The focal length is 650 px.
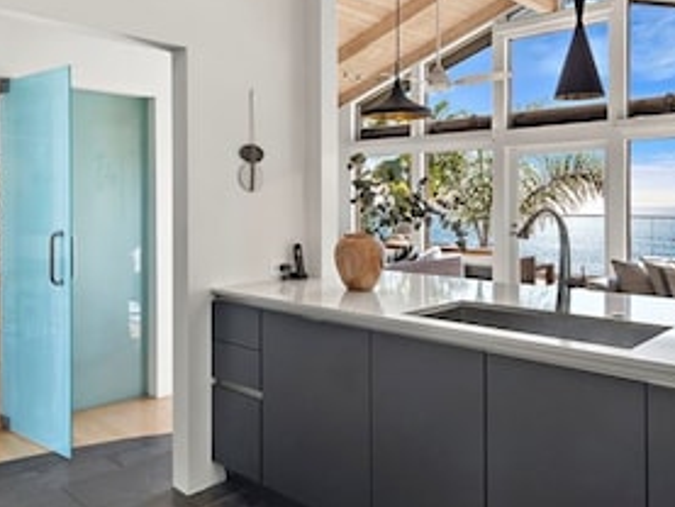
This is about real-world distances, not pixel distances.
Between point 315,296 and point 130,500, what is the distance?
125 cm

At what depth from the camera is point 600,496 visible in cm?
182

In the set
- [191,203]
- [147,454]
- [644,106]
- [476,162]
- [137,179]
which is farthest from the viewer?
[476,162]

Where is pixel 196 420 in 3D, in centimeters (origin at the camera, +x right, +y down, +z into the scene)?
(-66, 76, 303)

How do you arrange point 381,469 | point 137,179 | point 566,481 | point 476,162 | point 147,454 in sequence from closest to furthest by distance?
point 566,481, point 381,469, point 147,454, point 137,179, point 476,162

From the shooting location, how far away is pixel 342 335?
2.47 meters

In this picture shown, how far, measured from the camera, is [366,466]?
2420 mm

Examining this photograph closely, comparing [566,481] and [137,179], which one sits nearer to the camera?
[566,481]

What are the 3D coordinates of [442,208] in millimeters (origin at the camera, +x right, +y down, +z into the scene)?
(1465, -675, 9419)

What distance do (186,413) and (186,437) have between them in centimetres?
11

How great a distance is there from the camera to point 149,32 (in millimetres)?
2669

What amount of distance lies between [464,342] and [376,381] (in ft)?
1.39

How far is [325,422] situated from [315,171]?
4.51 feet

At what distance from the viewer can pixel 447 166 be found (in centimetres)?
936

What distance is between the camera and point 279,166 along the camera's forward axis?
3275mm

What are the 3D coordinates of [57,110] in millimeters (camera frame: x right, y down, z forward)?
(-1529, -780, 3419)

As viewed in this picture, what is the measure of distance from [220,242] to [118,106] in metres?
1.86

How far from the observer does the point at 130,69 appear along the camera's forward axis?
14.0 feet

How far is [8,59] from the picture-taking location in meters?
3.70

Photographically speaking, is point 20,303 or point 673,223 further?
point 673,223

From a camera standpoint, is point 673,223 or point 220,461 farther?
point 673,223

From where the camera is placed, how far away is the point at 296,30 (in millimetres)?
3323

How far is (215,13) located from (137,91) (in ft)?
5.24
